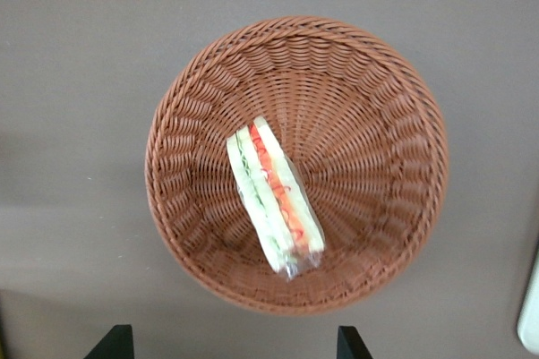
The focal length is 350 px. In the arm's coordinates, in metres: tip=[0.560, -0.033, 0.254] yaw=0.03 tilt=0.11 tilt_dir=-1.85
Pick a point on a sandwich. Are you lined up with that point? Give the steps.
Sandwich: at (275, 201)
Going straight down, the gripper lands at: (254, 235)
Offset right in the picture ≈ 0.018 m
Offset up in the picture ≈ 0.027 m
Picture right, in the arm's axes = (cos(yaw), sin(yaw)) = (cos(0.03), sin(0.03)) = (1.000, 0.030)
Picture up, in the arm's axes = (-sin(yaw), cos(yaw)) = (-0.030, 1.000)
Move = offset right × picture right + offset up × picture up = 0.018 × (1.000, 0.030) + 0.027 × (-0.030, 1.000) = (0.017, 0.028) m
Target = tip + move = (0.560, -0.033) + (0.017, 0.028) = (0.577, -0.005) m
Distance to move = √(0.017² + 0.028²) = 0.033 m
Lined up (within 0.02 m)? 0.033 ≥ 0.02, so no
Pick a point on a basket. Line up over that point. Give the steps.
Basket: at (378, 134)
Going straight down, the gripper lands at: (254, 235)
Offset right in the picture ≈ 0.126 m
Offset up in the picture ≈ 0.079 m
Picture right, in the arm's axes = (cos(yaw), sin(yaw)) = (cos(0.03), sin(0.03)) = (1.000, 0.030)
Picture up, in the arm's axes = (-sin(yaw), cos(yaw)) = (-0.030, 1.000)
Move = offset right × picture right + offset up × picture up = 0.126 × (1.000, 0.030) + 0.079 × (-0.030, 1.000) = (0.124, 0.083) m
Target = tip + move = (0.560, -0.033) + (0.124, 0.083) = (0.684, 0.050) m
Distance to move = √(0.124² + 0.083²) = 0.149 m
Lined up before moving (within 0.02 m)? 0.149 ≥ 0.02, so no
